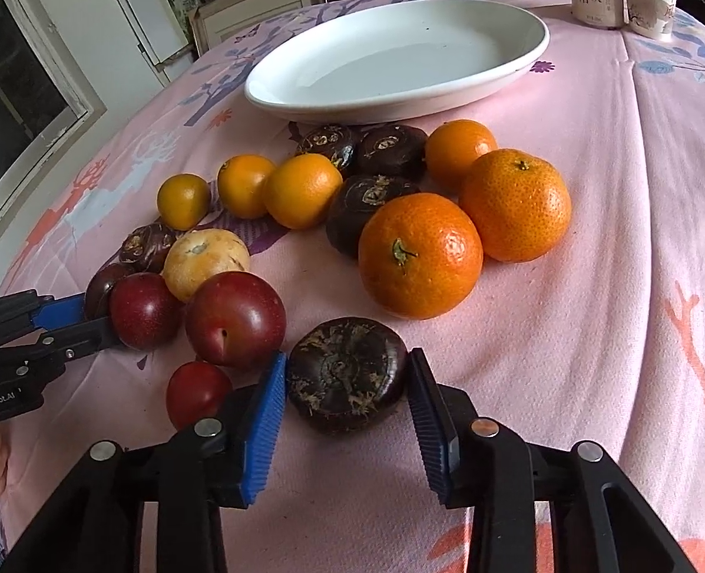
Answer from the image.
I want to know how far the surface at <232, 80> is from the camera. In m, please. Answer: It's roughly 0.392 metres from the lens.
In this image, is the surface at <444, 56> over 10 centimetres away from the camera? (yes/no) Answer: yes
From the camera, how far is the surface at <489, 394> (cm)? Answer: Around 11.2 centimetres.
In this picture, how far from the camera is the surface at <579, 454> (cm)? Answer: Somewhere near 6.4 centimetres.
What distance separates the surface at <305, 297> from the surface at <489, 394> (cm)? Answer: Roughly 9.0 centimetres in a straight line.
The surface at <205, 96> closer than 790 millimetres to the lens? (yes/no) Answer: yes
